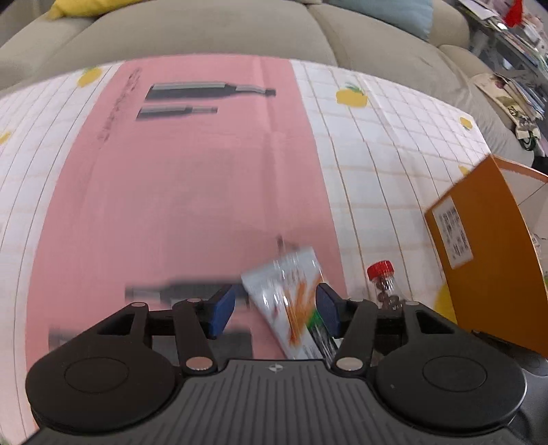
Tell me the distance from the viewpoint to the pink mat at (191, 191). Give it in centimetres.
about 21.7cm
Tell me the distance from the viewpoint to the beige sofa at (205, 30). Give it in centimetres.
about 37.6cm
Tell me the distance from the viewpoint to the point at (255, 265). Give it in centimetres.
about 19.8cm
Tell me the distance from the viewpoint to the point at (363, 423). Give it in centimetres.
about 3.9cm
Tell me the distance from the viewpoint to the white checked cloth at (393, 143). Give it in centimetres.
about 30.3cm
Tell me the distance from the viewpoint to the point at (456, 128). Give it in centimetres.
about 38.8cm
